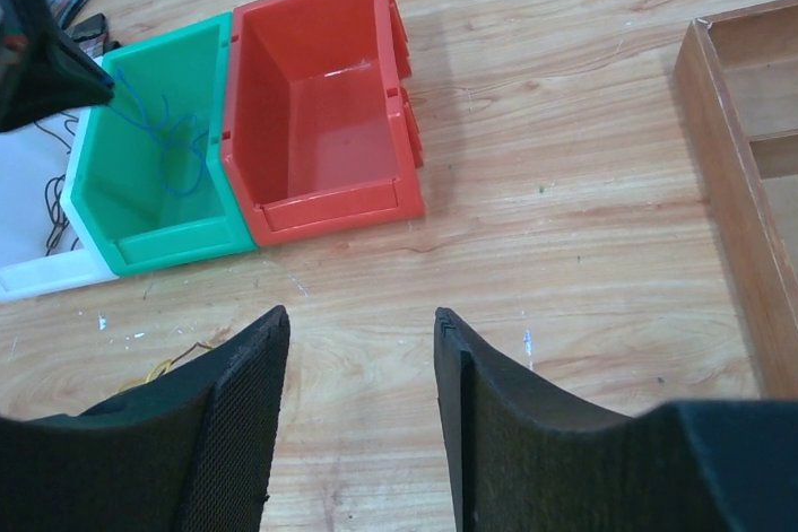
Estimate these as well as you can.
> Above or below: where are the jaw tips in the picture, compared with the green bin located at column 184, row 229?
below
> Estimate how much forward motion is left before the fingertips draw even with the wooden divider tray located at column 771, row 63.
approx. 21.1 cm
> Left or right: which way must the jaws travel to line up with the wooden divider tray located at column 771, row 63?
right
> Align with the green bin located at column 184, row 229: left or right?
left
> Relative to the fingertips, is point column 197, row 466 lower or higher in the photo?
lower
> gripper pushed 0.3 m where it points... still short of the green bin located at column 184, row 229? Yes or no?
no
